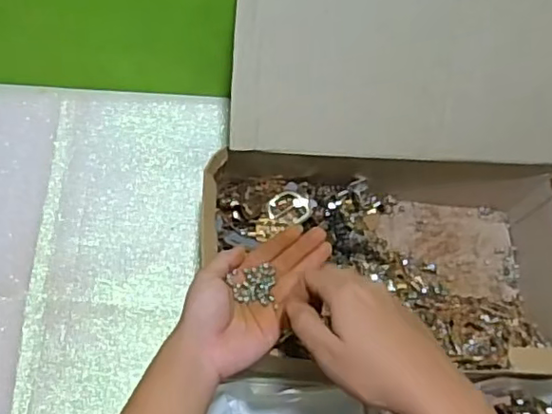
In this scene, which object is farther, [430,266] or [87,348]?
[430,266]

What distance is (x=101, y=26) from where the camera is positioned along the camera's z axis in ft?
2.022

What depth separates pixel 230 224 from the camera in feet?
2.051

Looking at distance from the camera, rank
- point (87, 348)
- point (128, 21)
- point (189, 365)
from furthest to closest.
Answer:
point (128, 21) > point (87, 348) > point (189, 365)

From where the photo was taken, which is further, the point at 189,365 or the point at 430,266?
the point at 430,266

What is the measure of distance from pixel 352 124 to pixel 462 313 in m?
0.211

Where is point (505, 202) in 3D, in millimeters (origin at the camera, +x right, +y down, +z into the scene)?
(236, -4, 696)

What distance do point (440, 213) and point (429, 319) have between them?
0.142 m

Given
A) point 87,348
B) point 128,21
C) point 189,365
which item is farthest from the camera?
point 128,21

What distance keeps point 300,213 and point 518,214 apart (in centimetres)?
23.4

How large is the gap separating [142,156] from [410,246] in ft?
1.024

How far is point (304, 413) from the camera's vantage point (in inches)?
21.15

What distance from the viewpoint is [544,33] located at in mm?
586

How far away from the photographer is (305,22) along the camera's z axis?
0.564 metres

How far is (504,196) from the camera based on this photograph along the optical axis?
27.21 inches

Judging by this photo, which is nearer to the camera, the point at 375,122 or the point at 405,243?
the point at 375,122

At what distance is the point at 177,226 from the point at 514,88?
1.136ft

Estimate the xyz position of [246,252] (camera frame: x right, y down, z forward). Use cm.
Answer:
(-2.7, 3.7, 48.7)

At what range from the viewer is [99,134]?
676 mm

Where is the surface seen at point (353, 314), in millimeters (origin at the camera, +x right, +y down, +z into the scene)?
(45, 67, 381)

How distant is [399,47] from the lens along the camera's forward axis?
0.586 meters

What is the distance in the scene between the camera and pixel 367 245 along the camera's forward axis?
0.632 m

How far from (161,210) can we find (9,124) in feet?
0.717
